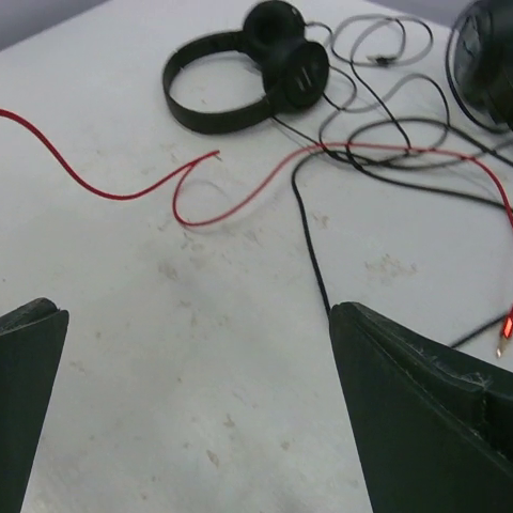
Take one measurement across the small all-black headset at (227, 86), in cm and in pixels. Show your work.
Real size ≈ 15.2 cm
Edge pixels: (174, 116), (310, 41)
Size in pixels = √((310 - 174)² + (116 - 41)²) = 155 px
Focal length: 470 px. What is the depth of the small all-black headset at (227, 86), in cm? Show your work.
Distance from the camera = focal length × real size / size in pixels = 470 × 15.2 / 155 = 46.1 cm
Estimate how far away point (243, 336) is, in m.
0.330
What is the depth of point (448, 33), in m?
0.553
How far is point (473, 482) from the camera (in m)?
0.072
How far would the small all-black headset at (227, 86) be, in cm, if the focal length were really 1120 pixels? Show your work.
Distance from the camera = focal length × real size / size in pixels = 1120 × 15.2 / 155 = 109.8 cm
